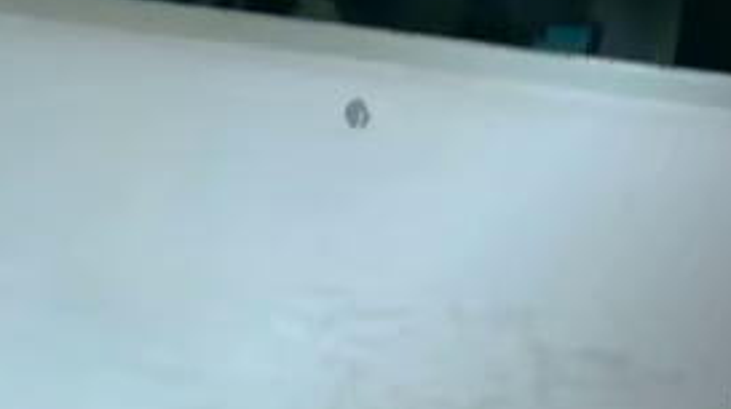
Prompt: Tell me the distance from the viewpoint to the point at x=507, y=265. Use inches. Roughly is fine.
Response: 25 in.

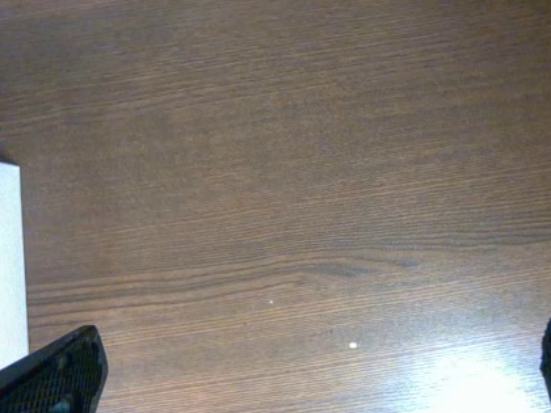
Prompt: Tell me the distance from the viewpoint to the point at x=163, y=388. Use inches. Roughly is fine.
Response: 15 in.

